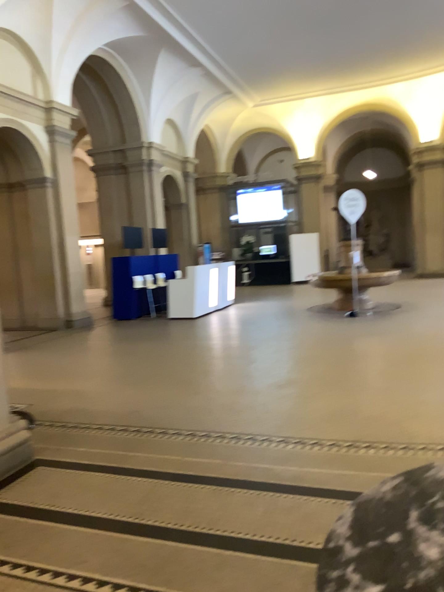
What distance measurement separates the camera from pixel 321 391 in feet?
15.5

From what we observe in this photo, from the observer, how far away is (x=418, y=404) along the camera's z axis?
4113mm

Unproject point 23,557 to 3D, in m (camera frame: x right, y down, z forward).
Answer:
(-0.96, 1.30, 2.38)

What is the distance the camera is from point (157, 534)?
2.50 m

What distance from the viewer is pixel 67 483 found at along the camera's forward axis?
10.4ft

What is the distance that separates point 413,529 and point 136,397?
4473 millimetres

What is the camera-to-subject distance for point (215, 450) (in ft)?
11.6

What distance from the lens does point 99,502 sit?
288 cm

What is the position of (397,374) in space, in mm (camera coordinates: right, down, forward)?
(1793, 864, 4949)

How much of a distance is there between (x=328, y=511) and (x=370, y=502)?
225cm

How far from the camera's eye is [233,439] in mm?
3725

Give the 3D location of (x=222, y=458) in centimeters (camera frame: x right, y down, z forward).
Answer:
(1, 118, 341)

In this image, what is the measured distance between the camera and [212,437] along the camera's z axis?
12.5ft

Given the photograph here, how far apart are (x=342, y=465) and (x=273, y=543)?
3.11 feet

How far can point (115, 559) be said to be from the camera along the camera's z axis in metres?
2.33
